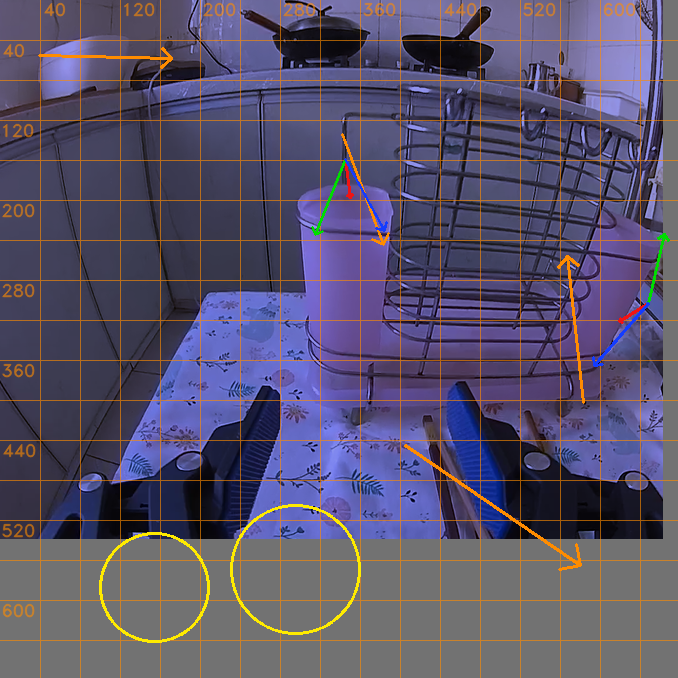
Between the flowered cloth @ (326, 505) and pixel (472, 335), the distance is 189 mm.
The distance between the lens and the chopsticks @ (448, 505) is 191 mm.
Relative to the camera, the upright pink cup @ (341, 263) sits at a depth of 215 mm.
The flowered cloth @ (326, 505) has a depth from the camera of 200 mm.
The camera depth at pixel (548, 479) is 58 mm.
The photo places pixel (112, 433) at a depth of 722 mm.
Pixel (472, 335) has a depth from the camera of 299 mm.
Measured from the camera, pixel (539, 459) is 65 mm away.
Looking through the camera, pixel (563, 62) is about 991 mm away.
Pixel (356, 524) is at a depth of 185 mm.
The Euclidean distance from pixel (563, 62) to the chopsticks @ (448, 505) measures 1480 mm.
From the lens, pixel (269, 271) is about 1105 mm away.
